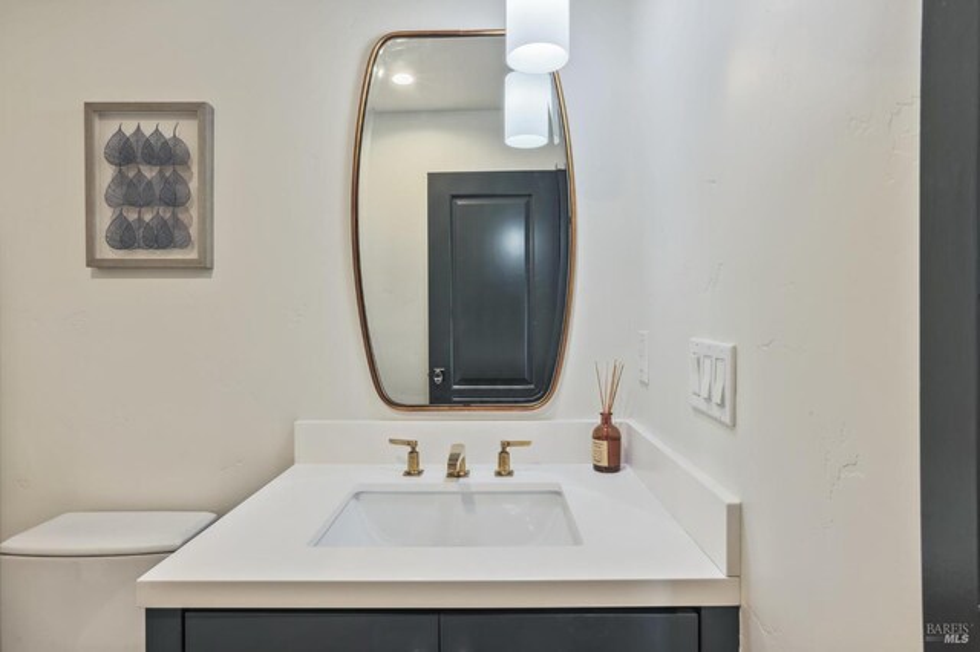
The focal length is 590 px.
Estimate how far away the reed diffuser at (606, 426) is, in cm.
129.8
